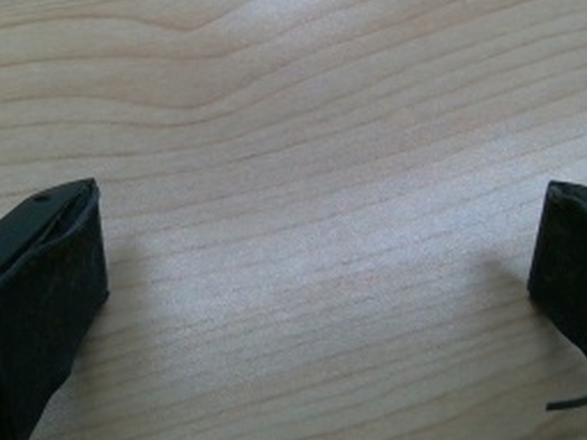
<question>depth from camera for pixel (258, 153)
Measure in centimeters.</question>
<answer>It's roughly 11.1 cm from the lens.</answer>
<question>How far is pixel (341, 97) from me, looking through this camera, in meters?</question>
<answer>Somewhere near 0.118 m.</answer>
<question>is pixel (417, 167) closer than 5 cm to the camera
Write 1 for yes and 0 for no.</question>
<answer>0</answer>
